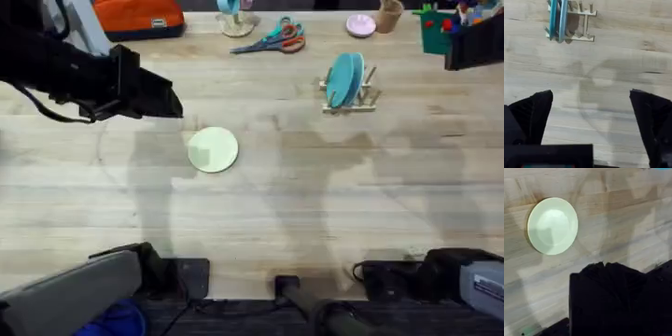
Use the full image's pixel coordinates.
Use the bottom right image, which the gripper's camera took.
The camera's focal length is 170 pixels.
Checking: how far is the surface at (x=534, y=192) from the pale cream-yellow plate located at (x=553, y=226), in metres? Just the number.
0.072
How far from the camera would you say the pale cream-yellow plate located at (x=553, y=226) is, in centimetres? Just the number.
33.9
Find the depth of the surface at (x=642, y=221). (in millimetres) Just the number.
533
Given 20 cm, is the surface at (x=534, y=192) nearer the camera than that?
no
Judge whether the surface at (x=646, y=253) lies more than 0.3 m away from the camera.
yes
